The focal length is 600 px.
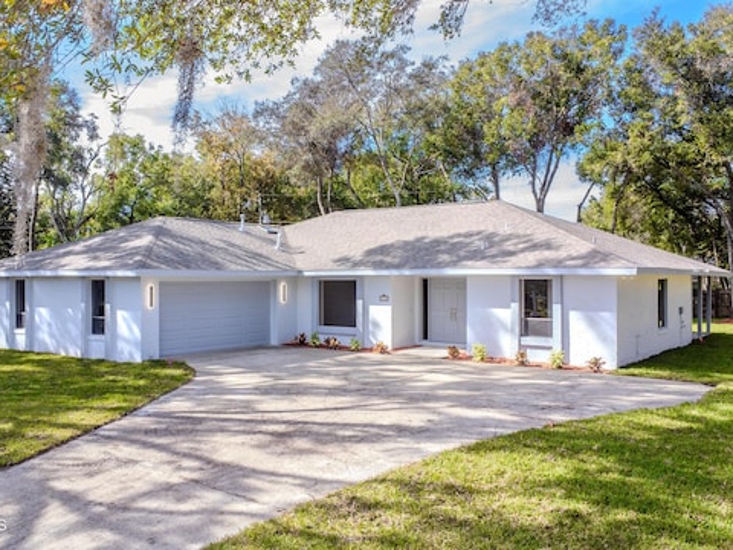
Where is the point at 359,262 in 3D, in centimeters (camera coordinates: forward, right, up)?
(1683, -21, 36)

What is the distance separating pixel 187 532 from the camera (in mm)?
4626

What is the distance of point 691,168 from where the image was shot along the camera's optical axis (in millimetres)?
29500

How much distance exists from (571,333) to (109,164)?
84.5 feet

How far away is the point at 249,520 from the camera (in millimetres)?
4875

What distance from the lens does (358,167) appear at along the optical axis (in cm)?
3600

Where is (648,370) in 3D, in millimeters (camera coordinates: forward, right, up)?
(13143, 5913, -2012)

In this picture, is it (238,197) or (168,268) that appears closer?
(168,268)

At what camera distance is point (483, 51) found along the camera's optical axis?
32170mm

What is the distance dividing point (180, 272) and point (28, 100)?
8.13 meters

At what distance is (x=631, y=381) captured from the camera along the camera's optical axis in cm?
1196

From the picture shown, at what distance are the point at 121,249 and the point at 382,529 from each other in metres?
13.0

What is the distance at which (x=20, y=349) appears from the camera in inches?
625

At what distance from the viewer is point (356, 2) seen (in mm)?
8184

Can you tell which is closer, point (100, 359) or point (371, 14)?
point (371, 14)

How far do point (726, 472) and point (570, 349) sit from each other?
25.3 ft

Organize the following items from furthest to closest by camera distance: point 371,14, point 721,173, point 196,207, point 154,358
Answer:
point 196,207, point 721,173, point 154,358, point 371,14

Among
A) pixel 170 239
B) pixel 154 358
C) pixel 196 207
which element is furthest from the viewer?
pixel 196 207

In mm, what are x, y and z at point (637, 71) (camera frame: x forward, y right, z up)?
(28631, 12408, 9384)

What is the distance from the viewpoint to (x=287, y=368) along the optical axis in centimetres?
1292

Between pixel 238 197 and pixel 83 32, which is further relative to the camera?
pixel 238 197

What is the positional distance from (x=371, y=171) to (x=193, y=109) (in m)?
30.7

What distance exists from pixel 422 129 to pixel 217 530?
3043cm
